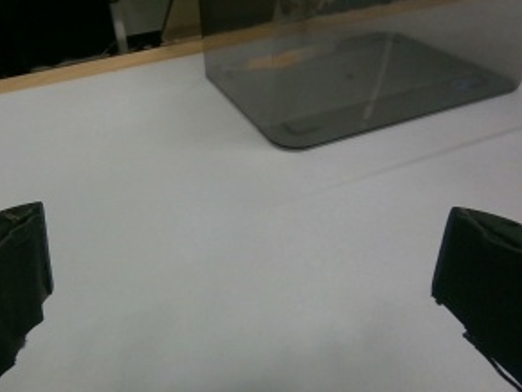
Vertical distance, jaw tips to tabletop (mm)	74
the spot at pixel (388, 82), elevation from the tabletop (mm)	37
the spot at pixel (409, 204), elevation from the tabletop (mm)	0
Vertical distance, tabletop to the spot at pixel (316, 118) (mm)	23
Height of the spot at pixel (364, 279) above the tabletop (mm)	0
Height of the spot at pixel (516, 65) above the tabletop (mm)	25
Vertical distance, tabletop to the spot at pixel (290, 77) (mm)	54
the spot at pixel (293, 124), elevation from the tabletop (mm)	21
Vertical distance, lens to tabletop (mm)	156
